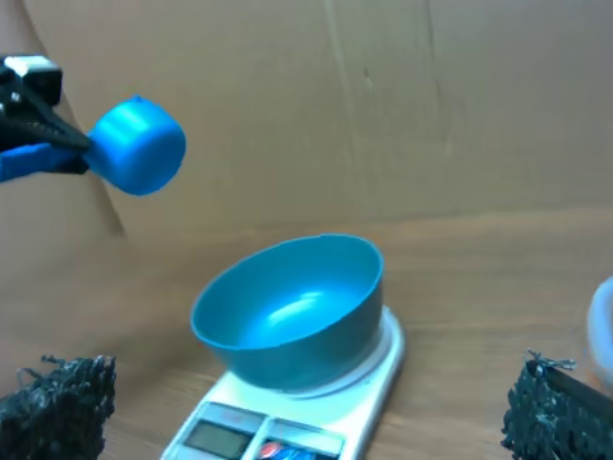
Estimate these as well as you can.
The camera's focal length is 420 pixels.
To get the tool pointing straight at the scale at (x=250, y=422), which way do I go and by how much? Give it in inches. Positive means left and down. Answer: +2.1, +8.1
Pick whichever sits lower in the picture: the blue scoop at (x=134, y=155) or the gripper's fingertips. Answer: the gripper's fingertips
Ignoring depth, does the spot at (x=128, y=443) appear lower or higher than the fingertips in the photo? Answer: lower
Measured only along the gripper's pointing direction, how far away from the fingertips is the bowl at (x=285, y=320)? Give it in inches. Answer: 10.6
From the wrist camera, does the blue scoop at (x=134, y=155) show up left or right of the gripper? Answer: left
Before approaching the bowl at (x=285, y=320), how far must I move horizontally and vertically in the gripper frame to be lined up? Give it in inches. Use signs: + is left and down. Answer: +1.3, +7.3
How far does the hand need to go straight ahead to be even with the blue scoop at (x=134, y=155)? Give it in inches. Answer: 10.9
